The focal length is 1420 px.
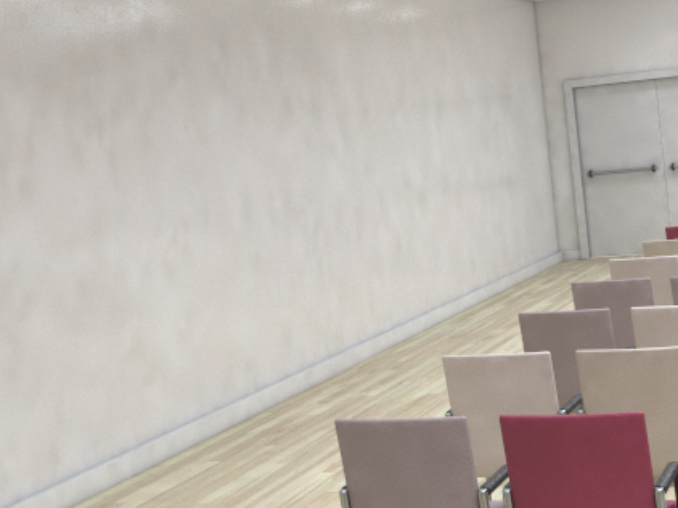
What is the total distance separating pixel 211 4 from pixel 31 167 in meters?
2.64

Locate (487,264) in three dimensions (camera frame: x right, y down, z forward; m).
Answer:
(1.66, 0.11, 15.98)

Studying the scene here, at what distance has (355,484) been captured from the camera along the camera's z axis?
15.5 feet

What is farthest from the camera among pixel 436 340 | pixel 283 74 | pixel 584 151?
pixel 584 151

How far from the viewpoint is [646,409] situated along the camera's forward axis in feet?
18.3

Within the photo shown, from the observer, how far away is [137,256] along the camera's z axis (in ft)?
28.6

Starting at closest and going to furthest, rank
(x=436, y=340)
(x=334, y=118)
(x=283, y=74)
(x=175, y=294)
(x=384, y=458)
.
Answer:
(x=384, y=458) < (x=175, y=294) < (x=283, y=74) < (x=334, y=118) < (x=436, y=340)

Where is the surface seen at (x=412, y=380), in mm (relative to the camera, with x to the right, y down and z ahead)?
(546, 936, 10774)

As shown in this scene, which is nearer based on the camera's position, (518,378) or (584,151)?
(518,378)

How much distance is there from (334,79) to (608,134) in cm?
786

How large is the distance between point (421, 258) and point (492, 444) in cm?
802

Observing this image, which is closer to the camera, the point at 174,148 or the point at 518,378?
the point at 518,378

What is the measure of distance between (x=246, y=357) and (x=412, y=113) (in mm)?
4549

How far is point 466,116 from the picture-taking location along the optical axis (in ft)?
51.3

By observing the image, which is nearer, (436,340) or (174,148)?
(174,148)

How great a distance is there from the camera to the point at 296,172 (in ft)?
36.3

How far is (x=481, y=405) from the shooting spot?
19.1 ft

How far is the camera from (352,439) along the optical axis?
15.3ft

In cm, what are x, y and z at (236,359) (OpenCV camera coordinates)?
(-70, 72, 990)

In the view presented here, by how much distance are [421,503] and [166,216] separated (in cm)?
475

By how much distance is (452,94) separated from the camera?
15176 mm

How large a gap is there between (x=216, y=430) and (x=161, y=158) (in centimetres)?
182

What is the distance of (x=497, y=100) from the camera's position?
16.9 meters
